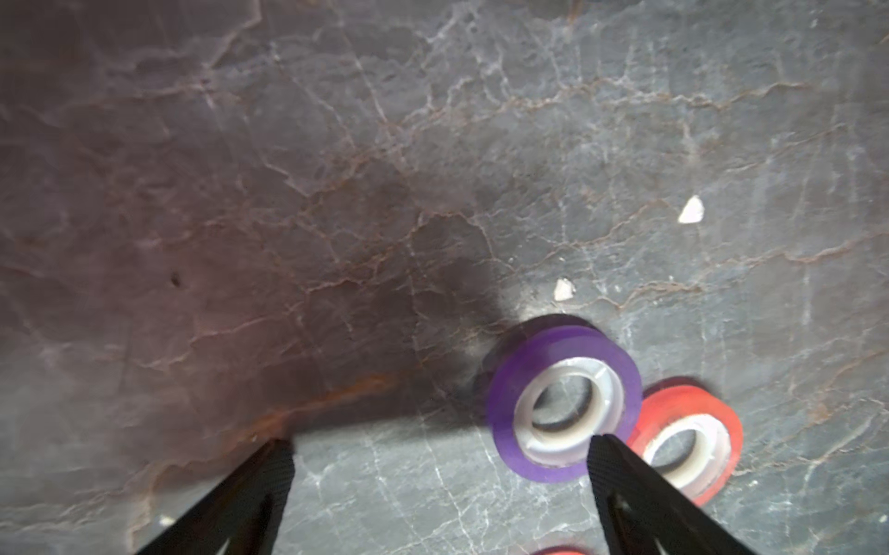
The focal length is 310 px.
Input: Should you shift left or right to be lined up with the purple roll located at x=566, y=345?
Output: Right, no doubt.
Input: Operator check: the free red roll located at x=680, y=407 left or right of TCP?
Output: That's right.
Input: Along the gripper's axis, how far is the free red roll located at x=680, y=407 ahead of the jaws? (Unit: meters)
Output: Approximately 0.019 meters.
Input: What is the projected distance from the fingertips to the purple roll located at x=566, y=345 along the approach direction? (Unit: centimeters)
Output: I'd say 1.7 centimeters.
